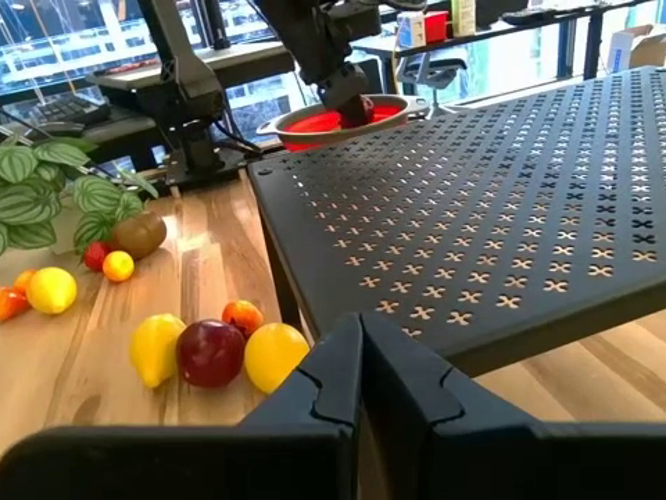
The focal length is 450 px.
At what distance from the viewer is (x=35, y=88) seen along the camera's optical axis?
320.8 centimetres

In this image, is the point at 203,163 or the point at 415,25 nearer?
the point at 203,163

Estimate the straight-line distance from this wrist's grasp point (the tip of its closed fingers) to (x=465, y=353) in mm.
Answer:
31

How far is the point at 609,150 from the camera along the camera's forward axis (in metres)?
0.227

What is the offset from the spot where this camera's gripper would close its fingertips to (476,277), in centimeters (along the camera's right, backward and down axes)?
(3.9, -3.9, -1.0)

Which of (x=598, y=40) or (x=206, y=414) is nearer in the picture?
(x=206, y=414)

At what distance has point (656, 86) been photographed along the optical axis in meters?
0.309

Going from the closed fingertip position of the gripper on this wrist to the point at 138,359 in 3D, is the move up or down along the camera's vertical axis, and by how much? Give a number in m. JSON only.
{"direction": "down", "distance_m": 0.059}

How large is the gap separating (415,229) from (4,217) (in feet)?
1.717

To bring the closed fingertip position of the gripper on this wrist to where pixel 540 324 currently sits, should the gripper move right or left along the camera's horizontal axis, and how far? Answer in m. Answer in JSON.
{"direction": "right", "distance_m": 0.049}

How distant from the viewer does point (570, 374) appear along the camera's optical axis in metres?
0.289

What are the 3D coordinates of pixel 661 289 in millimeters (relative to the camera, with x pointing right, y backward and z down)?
(99, -137, 12)

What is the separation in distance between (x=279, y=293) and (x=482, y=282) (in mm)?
226

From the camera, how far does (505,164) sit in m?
0.230

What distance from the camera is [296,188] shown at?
24.8 centimetres

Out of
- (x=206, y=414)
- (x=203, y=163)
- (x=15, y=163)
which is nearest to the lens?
(x=206, y=414)

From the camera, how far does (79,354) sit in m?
0.388

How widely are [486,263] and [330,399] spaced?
0.106m

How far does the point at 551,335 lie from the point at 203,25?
5.438 feet

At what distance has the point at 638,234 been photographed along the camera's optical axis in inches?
6.27

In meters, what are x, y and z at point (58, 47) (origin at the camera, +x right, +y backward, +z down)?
(-1.954, -3.138, -1.438)

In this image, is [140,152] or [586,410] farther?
[140,152]

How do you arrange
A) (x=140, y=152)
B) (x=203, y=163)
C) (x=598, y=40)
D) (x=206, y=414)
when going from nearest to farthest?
(x=206, y=414) → (x=203, y=163) → (x=140, y=152) → (x=598, y=40)

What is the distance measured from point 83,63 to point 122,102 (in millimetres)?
2574

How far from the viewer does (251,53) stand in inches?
47.11

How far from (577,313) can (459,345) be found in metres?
0.038

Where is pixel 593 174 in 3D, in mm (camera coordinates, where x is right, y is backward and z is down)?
(118, -206, -34)
